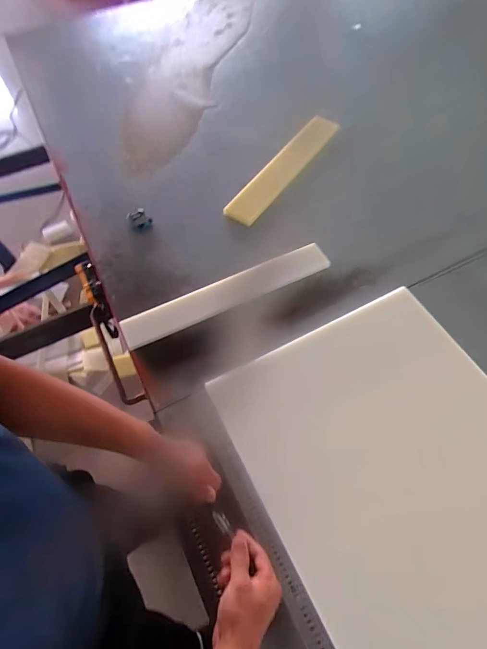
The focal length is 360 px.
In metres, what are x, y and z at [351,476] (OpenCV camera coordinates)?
(0.258, 0.363, 0.859)

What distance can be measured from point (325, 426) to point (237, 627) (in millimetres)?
526

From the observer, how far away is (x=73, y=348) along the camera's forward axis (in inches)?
61.21

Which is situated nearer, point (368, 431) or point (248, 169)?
point (368, 431)

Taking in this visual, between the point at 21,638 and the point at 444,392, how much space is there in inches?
33.04

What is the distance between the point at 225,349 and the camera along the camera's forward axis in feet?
2.847

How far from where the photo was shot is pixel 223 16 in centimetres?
179.4

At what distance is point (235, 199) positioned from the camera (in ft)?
3.480

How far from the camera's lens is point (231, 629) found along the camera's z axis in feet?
1.410

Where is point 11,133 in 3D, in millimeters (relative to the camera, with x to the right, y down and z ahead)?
(-1435, -1183, 2228)

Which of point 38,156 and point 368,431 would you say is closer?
point 368,431

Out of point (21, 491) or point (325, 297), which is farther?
point (325, 297)

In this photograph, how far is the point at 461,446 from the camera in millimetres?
795

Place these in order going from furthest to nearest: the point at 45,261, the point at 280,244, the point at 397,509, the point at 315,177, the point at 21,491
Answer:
the point at 45,261, the point at 280,244, the point at 315,177, the point at 397,509, the point at 21,491

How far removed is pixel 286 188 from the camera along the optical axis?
1.101 metres

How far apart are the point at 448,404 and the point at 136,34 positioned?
2163 millimetres

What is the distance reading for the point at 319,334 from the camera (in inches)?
33.82

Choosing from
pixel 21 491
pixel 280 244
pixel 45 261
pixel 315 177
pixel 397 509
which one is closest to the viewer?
pixel 21 491

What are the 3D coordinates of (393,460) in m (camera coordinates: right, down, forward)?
(0.350, 0.318, 0.843)

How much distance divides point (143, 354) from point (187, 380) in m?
0.127

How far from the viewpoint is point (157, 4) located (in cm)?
151.7

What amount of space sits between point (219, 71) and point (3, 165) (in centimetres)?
94.0

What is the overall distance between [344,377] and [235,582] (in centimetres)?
53.8
